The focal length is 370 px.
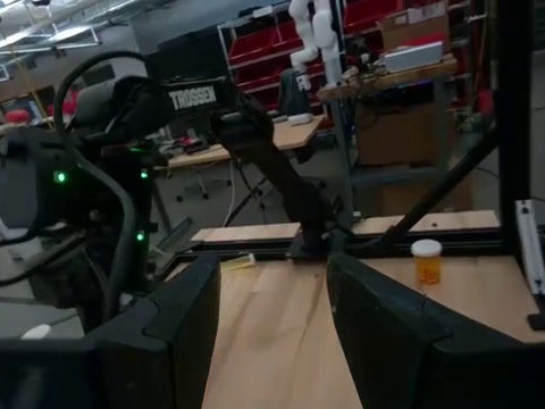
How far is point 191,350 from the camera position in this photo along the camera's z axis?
0.068m

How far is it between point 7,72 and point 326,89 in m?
5.083

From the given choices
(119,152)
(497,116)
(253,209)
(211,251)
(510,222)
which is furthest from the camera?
(253,209)

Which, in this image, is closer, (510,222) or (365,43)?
(510,222)

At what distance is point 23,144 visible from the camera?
0.834 feet

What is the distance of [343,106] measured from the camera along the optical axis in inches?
94.06

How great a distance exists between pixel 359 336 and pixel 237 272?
0.778m

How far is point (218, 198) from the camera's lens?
148.86 inches

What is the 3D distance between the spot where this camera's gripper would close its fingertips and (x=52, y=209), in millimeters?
228

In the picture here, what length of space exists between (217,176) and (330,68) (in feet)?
7.537

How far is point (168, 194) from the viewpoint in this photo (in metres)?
4.259

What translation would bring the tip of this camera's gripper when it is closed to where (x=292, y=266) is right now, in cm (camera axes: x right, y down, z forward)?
(4.0, 11.7, 70.9)

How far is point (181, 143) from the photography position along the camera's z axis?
2.815m

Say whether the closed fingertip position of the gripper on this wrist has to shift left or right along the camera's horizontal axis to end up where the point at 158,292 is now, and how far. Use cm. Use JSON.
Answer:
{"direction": "left", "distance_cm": 2.6}

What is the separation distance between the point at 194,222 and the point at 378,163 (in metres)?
1.704

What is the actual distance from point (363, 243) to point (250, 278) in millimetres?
256

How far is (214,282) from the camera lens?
0.287ft

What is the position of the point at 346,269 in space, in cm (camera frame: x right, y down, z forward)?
(1.8, 1.6, 9.3)

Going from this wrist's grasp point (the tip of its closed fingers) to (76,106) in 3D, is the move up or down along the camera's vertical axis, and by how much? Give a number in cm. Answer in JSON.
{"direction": "up", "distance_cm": 11.5}

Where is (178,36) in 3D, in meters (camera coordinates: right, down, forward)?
(-1.260, -2.244, 4.841)

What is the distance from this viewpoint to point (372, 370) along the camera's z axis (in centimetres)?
8.0

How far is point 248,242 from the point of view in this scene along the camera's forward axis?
3.087 ft

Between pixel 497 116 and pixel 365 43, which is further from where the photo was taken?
pixel 365 43

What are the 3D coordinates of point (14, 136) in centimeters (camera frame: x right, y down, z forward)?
(-19.1, -5.0, 25.7)

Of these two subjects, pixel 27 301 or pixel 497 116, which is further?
pixel 27 301

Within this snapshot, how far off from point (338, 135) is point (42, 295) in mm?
2208

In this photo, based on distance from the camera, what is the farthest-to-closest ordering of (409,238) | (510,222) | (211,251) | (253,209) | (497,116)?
(253,209)
(211,251)
(409,238)
(510,222)
(497,116)
